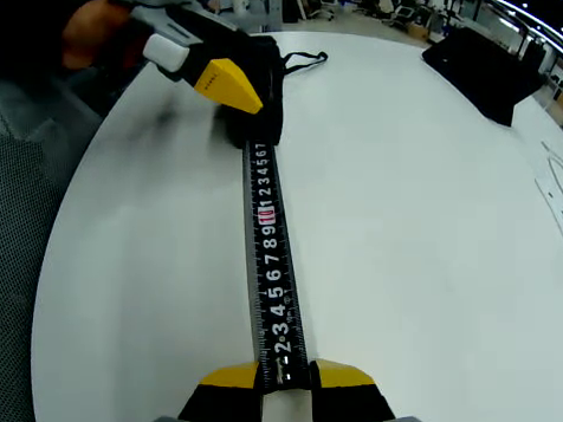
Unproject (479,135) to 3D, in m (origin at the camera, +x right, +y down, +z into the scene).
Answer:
(0.265, -0.113, 0.250)

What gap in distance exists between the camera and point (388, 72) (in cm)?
32.6

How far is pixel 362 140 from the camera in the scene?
221mm

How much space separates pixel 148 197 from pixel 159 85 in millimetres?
233

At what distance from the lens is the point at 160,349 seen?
0.393 ft

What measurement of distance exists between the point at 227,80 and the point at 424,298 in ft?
0.634

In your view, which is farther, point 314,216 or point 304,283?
point 314,216

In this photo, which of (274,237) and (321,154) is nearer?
(274,237)

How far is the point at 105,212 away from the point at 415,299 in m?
0.248

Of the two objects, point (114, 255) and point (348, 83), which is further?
point (348, 83)

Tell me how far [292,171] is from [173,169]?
102 millimetres

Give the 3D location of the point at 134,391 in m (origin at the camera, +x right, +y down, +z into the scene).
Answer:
(-0.090, 0.106, 0.102)

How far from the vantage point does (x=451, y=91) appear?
0.319 meters

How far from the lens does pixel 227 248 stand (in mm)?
158

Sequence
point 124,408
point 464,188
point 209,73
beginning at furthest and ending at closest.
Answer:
point 464,188
point 209,73
point 124,408

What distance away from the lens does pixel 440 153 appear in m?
0.218

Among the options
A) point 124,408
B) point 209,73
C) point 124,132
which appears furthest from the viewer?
point 124,132

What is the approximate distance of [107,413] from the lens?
0.090 meters

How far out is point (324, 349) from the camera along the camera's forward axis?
122 millimetres

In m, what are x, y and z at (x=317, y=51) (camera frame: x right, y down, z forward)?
(0.061, -0.275, 0.364)

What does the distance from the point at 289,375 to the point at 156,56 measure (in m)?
0.218

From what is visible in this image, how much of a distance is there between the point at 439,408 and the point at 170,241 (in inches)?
8.31

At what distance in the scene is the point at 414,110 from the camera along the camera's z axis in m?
0.262
